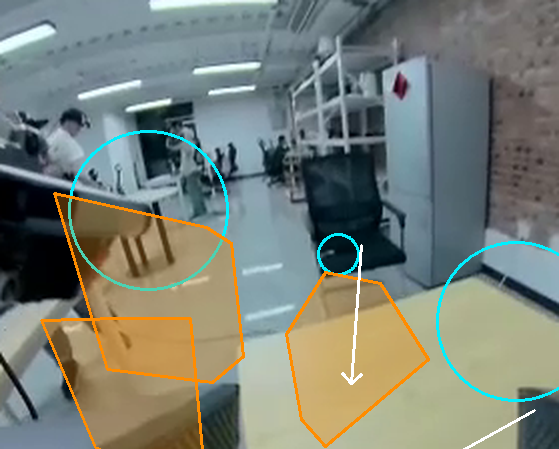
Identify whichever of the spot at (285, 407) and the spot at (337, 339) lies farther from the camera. The farther one is the spot at (337, 339).
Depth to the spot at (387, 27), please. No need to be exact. It's roughly 2.7 meters from the lens.
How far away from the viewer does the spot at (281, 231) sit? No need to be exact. 3.7 meters.
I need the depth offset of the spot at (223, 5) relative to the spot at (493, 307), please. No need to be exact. It's 2.8 meters farther away.
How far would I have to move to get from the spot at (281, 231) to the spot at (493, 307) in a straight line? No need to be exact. About 3.2 meters, straight-line.
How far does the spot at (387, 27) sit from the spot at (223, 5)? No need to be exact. Approximately 2.0 meters.
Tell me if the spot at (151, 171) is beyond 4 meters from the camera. Yep.
